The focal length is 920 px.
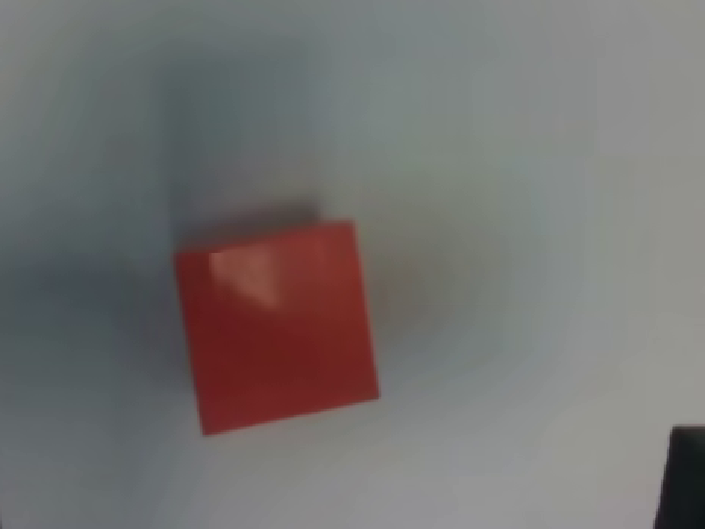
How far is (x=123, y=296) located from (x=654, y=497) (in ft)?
0.500

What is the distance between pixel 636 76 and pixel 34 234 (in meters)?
0.161

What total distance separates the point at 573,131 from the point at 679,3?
46 mm

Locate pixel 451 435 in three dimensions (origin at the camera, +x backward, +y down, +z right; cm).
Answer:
(-24.5, 4.5, 2.6)

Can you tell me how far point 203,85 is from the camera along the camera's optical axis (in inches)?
8.85

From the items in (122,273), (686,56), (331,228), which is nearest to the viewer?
(331,228)

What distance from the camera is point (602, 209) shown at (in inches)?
9.86

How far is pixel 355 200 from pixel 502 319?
0.051 m

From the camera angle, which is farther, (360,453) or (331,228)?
(360,453)

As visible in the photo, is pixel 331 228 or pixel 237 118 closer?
pixel 331 228

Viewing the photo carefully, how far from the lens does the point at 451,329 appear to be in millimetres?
243

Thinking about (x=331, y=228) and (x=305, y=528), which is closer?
(x=331, y=228)

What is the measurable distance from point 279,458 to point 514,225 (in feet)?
0.283

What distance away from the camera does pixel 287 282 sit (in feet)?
0.637

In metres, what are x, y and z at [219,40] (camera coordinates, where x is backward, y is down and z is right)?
(-0.225, -0.056, -0.033)

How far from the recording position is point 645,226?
253 millimetres

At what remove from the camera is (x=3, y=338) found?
21.9 cm

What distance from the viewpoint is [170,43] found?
222 millimetres

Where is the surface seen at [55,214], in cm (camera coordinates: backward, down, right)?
(-21.9, -1.2, -7.2)

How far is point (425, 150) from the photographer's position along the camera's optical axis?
0.783 ft

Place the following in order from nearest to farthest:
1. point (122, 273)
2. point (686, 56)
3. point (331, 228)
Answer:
point (331, 228) → point (122, 273) → point (686, 56)

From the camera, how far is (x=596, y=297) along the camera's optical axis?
0.826ft
